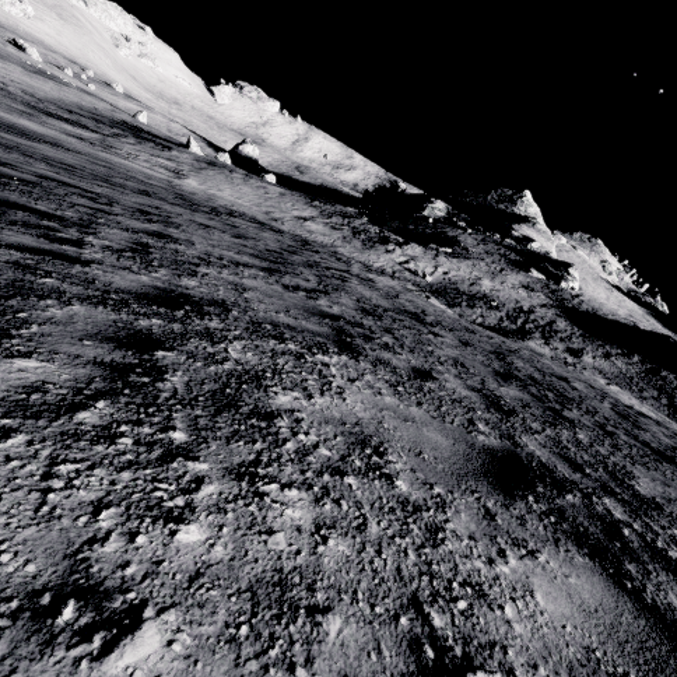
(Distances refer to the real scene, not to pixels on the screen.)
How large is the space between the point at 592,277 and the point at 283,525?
74.5 metres

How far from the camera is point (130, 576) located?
1020 millimetres

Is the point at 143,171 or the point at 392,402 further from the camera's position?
the point at 143,171

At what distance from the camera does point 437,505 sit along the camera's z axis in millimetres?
2172

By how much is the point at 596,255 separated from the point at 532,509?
299 ft

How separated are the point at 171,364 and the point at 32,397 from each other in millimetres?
856

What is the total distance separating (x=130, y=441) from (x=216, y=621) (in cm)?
76

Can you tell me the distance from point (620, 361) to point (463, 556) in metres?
30.3

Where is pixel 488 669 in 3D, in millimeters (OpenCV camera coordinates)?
(442, 974, 1237)

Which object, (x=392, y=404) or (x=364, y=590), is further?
(x=392, y=404)

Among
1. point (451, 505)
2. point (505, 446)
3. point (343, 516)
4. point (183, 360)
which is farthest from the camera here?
point (505, 446)

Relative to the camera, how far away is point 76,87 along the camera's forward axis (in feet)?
176

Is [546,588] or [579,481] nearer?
[546,588]

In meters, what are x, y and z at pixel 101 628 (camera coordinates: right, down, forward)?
(-0.48, 0.59, 0.87)

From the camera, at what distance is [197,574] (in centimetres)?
111

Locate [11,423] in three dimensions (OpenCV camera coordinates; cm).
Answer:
(-99, 26, 136)

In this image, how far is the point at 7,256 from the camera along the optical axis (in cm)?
322

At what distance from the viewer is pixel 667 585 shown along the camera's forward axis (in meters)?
2.51

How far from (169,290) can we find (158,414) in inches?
112

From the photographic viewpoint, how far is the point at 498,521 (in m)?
2.34

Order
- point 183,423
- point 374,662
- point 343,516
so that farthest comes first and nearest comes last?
point 183,423 → point 343,516 → point 374,662

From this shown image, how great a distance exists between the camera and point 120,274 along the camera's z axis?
4187 millimetres

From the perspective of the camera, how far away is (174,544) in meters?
1.17
